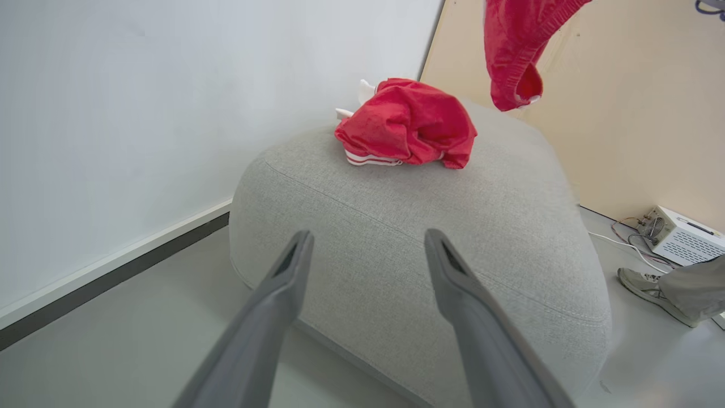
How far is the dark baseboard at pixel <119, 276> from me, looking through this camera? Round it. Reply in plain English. The dark baseboard at pixel <119, 276> appears at a camera distance of 52cm.
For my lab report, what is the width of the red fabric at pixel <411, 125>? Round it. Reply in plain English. The real-world width of the red fabric at pixel <411, 125> is close to 11cm.
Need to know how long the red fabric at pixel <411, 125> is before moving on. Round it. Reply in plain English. Judging from the image, the red fabric at pixel <411, 125> is about 17cm long.
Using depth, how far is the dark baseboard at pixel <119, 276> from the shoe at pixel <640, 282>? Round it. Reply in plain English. From the dark baseboard at pixel <119, 276> to the shoe at pixel <640, 282> it is 145cm.
